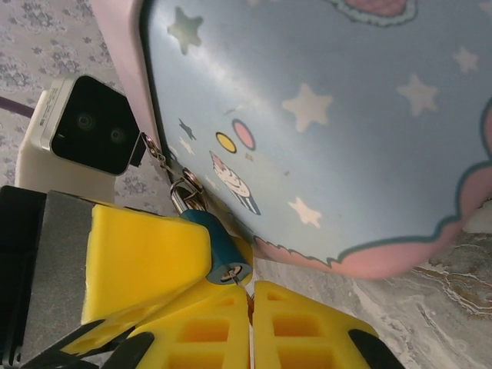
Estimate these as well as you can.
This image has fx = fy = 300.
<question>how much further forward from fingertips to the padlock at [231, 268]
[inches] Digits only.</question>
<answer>0.3</answer>
